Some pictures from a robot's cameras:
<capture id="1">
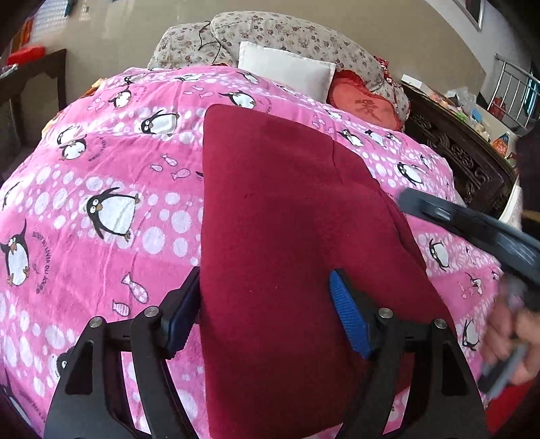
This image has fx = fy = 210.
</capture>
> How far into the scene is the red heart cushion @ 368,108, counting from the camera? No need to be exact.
It's about 73 cm away.
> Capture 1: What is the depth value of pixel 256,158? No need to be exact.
Maybe 14 cm.
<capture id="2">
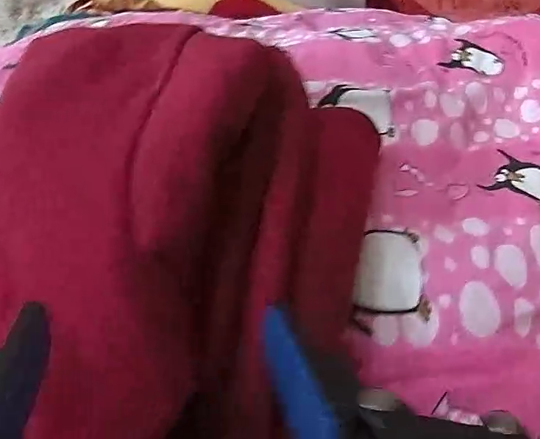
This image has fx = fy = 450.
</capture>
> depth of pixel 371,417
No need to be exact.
Its depth is about 8 cm.
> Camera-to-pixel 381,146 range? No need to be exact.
That's 26 cm.
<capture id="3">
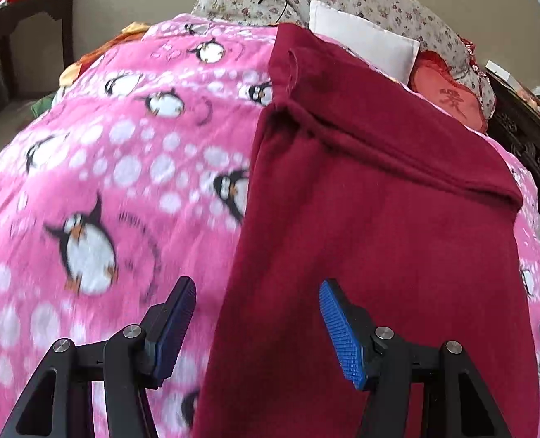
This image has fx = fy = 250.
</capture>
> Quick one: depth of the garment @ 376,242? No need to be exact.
Looks like 17 cm.
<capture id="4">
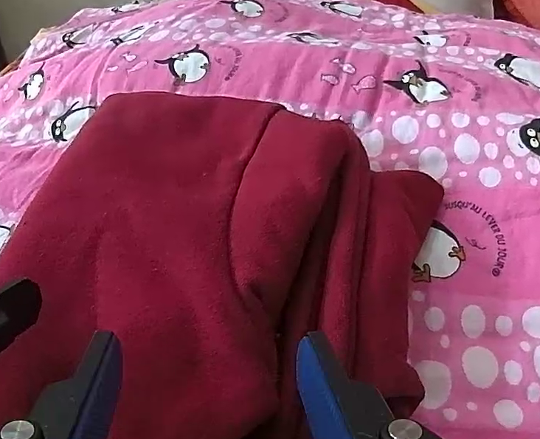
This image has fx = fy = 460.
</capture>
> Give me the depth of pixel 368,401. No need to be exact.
Looks like 9 cm.
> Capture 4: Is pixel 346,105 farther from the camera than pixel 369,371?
Yes
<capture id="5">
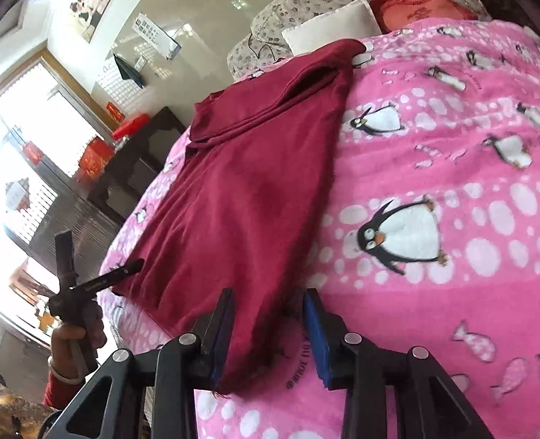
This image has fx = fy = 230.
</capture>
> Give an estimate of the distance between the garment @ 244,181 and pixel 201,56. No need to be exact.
About 158 cm, straight-line.
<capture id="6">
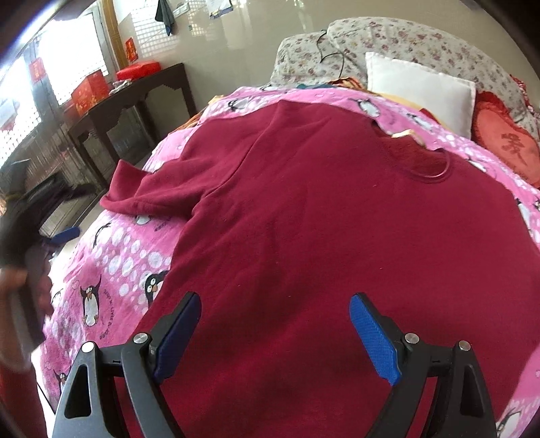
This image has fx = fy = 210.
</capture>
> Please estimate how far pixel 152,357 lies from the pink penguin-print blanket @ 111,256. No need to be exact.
Straight line: 20 cm.
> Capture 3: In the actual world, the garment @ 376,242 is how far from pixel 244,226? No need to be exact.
My estimate is 9 cm.
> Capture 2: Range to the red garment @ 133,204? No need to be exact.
16 cm or so.
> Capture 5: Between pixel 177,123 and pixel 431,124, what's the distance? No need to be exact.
212 cm or so.
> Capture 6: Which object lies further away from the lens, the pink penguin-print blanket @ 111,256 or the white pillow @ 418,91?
The white pillow, by depth.
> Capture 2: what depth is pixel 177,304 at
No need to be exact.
Somewhere near 15 cm.
